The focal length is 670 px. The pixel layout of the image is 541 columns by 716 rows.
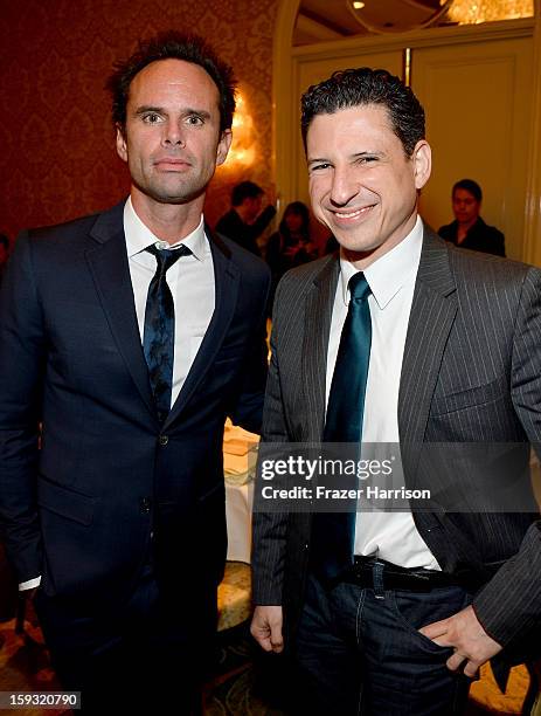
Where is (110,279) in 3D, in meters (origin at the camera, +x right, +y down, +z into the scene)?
(-0.35, -0.17, 1.48)

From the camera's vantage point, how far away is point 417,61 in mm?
5168

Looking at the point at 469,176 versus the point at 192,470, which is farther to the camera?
the point at 469,176

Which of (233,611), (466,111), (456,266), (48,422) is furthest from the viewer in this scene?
(466,111)

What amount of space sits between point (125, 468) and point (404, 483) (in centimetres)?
62

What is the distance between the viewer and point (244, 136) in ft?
18.8

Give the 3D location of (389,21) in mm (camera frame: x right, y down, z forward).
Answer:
(920, -2592, 5168)

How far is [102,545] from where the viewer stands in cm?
151

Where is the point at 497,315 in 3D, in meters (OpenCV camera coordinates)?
(0.40, -0.08, 1.19)

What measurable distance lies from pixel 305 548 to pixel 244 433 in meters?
1.04

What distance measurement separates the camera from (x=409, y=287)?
1335mm

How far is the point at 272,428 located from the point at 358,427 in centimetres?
29

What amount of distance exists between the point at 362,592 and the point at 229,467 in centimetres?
90

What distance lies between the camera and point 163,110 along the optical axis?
1.54 m

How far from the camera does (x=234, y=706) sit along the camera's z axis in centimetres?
228

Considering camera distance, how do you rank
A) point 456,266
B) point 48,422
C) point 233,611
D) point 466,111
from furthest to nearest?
point 466,111
point 233,611
point 48,422
point 456,266

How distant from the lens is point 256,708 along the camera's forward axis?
226 centimetres

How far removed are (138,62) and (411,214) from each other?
0.80 m

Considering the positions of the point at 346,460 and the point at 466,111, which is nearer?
the point at 346,460

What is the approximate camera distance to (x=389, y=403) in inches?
50.9

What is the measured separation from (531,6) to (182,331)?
4464 mm

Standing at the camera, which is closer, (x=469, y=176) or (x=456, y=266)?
(x=456, y=266)

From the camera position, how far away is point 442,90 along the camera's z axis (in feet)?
16.9
